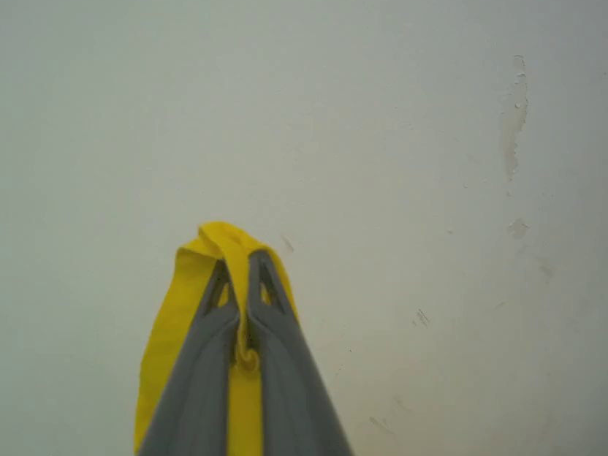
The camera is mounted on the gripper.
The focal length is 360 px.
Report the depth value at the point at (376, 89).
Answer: about 26 cm
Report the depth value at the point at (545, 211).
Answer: about 31 cm
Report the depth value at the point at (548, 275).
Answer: about 32 cm
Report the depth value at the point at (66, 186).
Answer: about 21 cm
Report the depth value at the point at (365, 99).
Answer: about 26 cm
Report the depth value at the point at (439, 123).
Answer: about 28 cm
